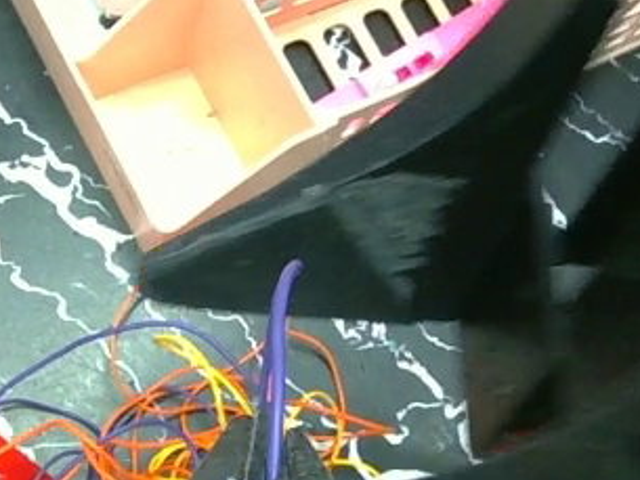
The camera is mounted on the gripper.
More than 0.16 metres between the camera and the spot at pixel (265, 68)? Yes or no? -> Yes
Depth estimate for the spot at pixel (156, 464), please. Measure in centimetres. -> The spot at pixel (156, 464) sits about 37.0 centimetres away.
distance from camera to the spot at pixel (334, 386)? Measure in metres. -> Estimated at 0.405 metres.
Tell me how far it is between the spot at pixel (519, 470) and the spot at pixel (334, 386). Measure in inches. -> Just about 11.1 inches.
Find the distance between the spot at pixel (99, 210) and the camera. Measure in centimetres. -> Roughly 40.3 centimetres.
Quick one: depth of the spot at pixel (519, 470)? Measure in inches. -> Estimated at 5.0 inches.
